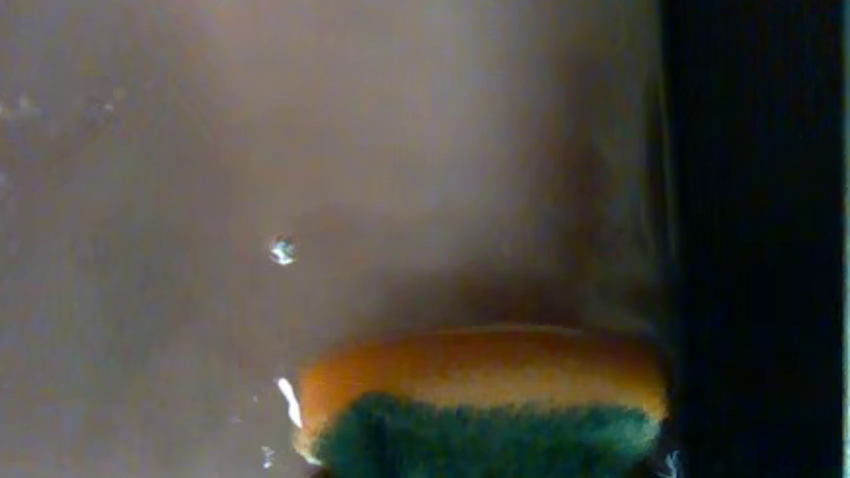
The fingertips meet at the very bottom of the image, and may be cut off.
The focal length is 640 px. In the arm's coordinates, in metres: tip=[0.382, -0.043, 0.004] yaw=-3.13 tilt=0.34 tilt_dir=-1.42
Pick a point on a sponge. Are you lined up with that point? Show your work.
Sponge: pixel (480, 428)
Where the gripper would land: (484, 465)
Offset right in the picture ≈ 0.000 m
Offset up in the picture ≈ 0.012 m
Picture right, in the arm's axes = (cos(yaw), sin(yaw)) = (cos(-3.13), sin(-3.13)) = (-1.000, -0.012)
Picture up, in the arm's axes = (-sin(yaw), cos(yaw)) = (0.012, -1.000)
Move = offset right * picture right + offset up * picture up = 0.000 * (-1.000, -0.012) + 0.012 * (0.012, -1.000) = (0.000, -0.012) m
New position = tip + move = (0.382, -0.043) + (0.000, -0.012) = (0.382, -0.055) m
Distance to move = sqrt(0.000^2 + (-0.012)^2) = 0.012 m
Lined up (within 0.02 m)? 0.012 < 0.02, so yes
